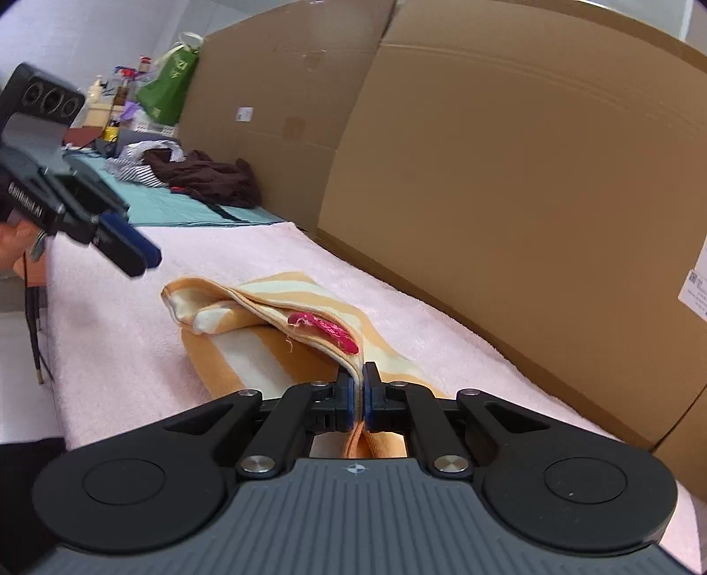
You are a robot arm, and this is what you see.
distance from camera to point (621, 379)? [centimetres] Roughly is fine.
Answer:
29
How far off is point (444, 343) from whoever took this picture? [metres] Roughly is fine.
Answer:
0.33
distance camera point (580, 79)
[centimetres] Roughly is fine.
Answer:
27
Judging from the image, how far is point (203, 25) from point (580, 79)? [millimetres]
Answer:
1376
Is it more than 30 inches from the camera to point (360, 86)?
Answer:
No
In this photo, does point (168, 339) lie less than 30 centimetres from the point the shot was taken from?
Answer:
Yes
